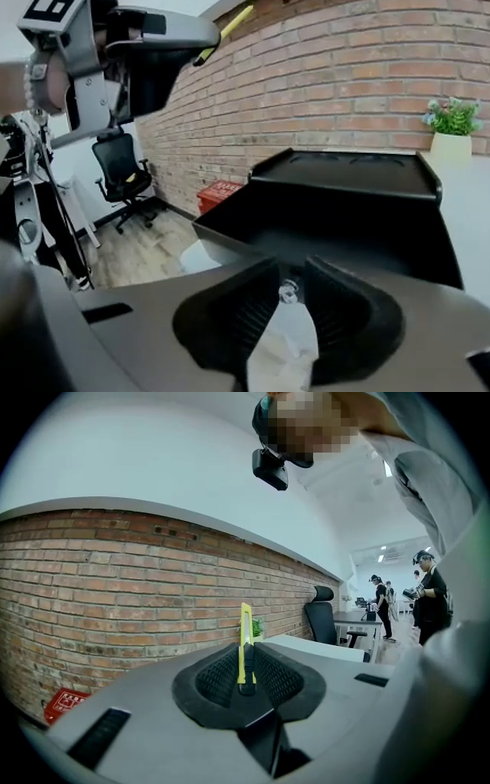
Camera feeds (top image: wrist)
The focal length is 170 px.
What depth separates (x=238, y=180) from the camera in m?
1.098

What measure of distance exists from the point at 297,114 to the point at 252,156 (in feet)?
1.183

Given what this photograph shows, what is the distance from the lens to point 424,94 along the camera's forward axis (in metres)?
0.281

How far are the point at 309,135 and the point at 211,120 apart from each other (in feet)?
2.182

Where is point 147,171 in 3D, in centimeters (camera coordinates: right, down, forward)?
(-132.7, -29.2, 228.5)

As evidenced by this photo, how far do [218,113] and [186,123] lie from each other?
16.66 inches

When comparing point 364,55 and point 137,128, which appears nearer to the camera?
point 364,55

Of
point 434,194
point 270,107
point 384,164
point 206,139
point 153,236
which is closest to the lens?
point 434,194

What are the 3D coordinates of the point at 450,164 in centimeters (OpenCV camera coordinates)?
(54.6, -6.1, 25.2)

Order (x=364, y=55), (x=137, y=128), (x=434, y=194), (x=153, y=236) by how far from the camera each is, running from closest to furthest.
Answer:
(x=434, y=194) < (x=364, y=55) < (x=153, y=236) < (x=137, y=128)

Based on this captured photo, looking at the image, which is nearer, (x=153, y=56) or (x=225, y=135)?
(x=153, y=56)

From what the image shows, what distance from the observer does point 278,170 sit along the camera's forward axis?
0.822 feet

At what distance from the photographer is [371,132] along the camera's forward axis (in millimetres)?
458

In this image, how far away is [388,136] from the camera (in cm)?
42.1

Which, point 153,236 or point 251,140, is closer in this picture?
point 251,140

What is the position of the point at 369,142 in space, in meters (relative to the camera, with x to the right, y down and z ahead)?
(0.434, -0.179, 0.480)

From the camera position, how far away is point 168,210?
2.407 metres

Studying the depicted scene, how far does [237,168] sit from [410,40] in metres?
1.019

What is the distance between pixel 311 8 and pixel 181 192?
6.132 ft

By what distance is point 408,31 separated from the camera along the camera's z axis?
8.52 inches

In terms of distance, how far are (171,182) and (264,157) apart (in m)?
1.476

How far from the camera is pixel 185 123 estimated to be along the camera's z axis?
1.278 metres

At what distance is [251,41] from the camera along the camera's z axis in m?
0.610
